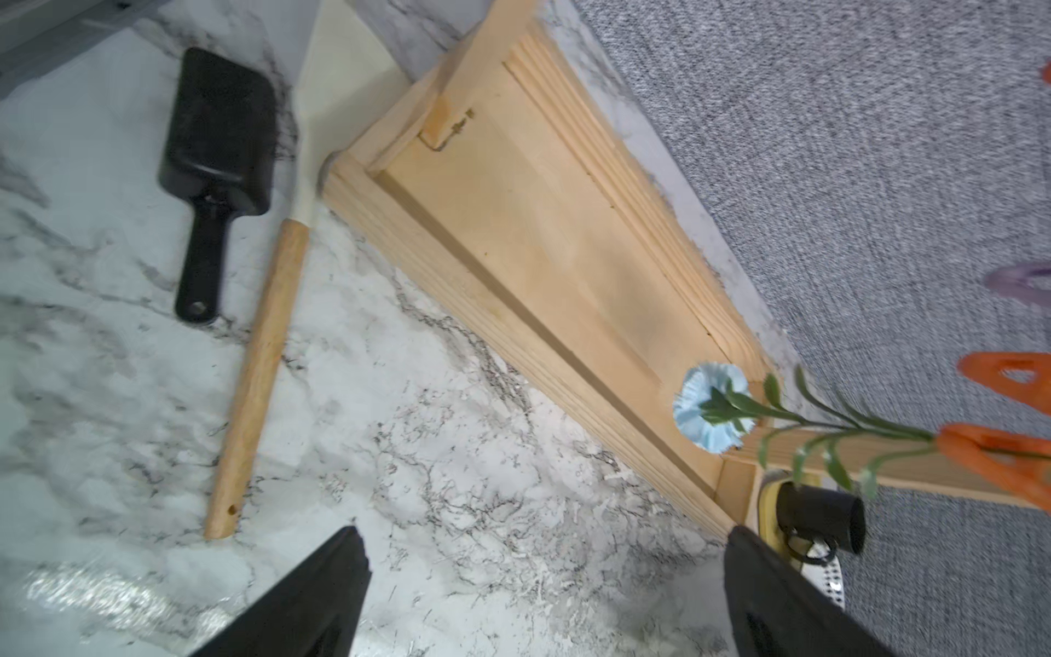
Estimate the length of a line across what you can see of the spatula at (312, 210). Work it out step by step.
Real size ~ 31.0 cm
Endpoints: (211, 538), (369, 30)
Apparent size = sqrt((369 - 211)**2 + (538 - 30)**2) = 532 px
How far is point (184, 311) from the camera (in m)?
0.206
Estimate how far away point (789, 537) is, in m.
0.565
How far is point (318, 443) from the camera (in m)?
0.244
